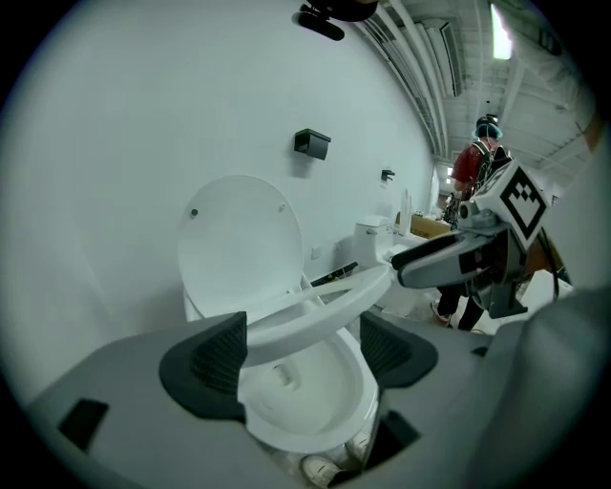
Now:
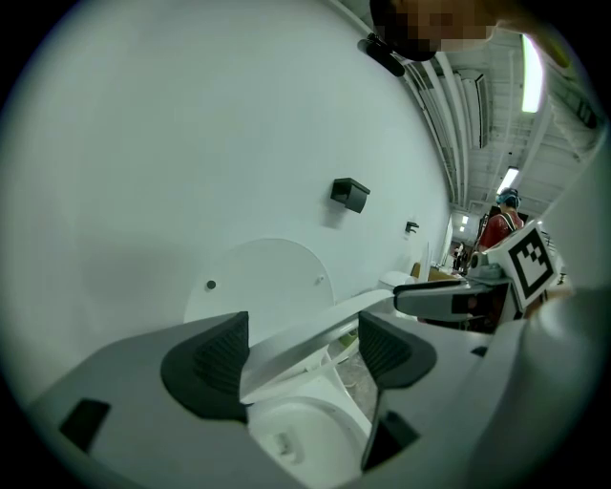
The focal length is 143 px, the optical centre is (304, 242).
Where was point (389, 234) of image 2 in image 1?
[363, 182]
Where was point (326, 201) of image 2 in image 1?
[290, 154]
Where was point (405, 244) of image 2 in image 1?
[383, 193]
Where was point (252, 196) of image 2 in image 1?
[222, 157]
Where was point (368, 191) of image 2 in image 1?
[328, 139]
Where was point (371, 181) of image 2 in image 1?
[335, 132]
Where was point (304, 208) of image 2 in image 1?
[270, 162]
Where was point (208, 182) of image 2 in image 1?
[184, 153]
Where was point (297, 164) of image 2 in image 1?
[257, 125]
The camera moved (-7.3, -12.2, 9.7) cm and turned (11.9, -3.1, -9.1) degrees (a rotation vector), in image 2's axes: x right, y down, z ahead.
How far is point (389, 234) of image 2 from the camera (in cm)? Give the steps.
Match in image 1: (363, 182)
Lens distortion: too large to triangulate
Depth by eye ≈ 111.5 cm
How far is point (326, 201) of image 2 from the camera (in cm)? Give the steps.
Match in image 1: (290, 154)
Lens distortion: too large to triangulate
Depth by eye ≈ 67.3 cm
